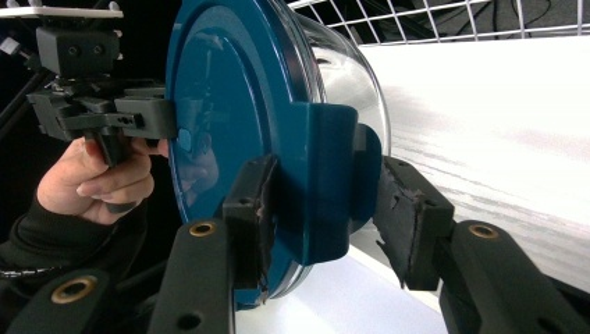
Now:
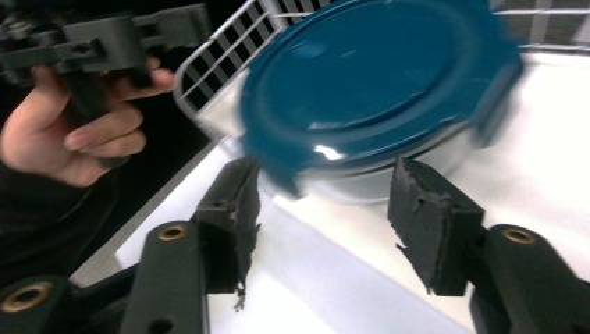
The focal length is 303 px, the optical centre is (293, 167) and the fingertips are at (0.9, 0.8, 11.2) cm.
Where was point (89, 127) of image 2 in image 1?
[101, 177]
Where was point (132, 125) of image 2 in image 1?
[137, 177]
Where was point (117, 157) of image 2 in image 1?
[122, 204]
